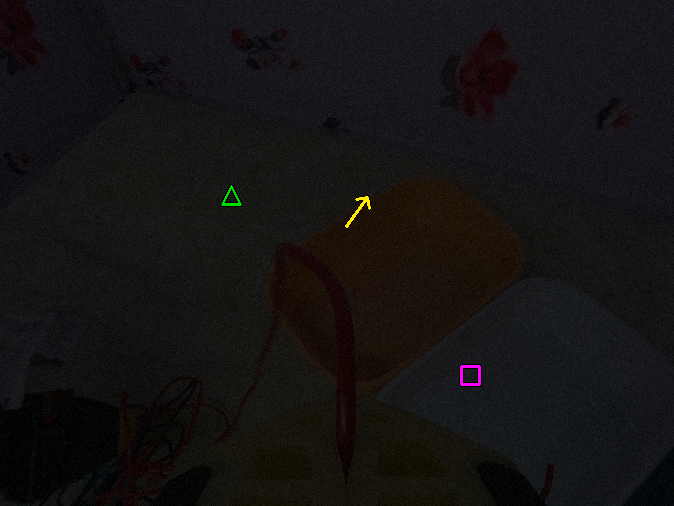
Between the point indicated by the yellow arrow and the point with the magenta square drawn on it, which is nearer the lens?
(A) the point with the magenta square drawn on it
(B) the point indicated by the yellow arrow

A

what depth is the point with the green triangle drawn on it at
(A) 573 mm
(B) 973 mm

A

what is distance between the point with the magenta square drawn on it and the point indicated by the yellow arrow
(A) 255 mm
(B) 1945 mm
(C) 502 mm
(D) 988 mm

A

